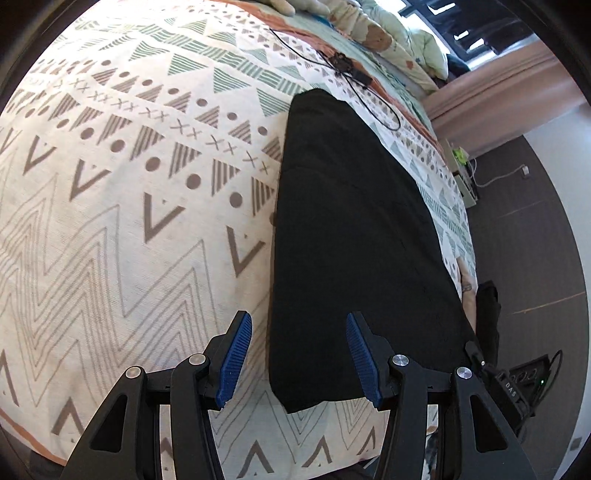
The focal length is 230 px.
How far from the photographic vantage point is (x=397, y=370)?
68 millimetres

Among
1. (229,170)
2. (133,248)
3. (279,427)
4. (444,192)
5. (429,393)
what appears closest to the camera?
(429,393)

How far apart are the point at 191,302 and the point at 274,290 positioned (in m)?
0.066

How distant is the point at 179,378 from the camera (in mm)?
62

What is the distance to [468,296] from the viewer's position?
458 mm

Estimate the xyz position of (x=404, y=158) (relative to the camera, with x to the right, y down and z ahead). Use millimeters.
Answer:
(281, -256, 506)

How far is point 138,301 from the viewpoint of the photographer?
0.133 meters

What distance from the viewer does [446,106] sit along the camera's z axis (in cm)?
103.8

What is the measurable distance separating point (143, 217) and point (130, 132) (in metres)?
0.097

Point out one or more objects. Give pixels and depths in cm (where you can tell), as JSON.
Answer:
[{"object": "black garment", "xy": [355, 229]}, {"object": "small box", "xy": [347, 70], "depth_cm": 48.3}, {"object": "patterned bedspread", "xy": [122, 222], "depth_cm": 13.8}]

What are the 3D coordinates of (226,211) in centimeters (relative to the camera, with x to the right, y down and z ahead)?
(-6.2, -4.1, 19.5)

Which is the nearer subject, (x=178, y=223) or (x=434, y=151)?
(x=178, y=223)

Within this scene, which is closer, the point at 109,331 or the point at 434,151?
the point at 109,331

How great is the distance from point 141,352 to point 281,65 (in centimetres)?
50.7

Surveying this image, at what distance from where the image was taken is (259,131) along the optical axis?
251 millimetres

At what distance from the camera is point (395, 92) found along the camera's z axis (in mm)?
784

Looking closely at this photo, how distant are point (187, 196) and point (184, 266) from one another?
0.205 ft

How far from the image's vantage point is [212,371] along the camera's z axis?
7.0 cm
